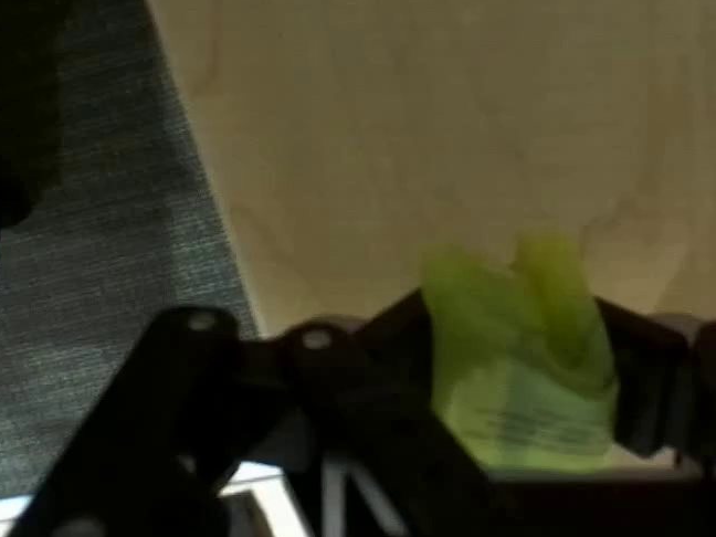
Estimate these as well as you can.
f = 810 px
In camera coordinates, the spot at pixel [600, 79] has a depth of 19.3 cm.
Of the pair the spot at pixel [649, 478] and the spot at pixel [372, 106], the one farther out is the spot at pixel [372, 106].
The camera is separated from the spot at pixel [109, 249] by 108.0 cm.
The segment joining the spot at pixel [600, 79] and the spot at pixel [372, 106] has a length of 5.5 cm.
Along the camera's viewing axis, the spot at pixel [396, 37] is 19.0 cm out.
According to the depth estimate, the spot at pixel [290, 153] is 20.1 cm from the camera.
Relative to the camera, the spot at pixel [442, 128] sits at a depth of 19.9 cm.
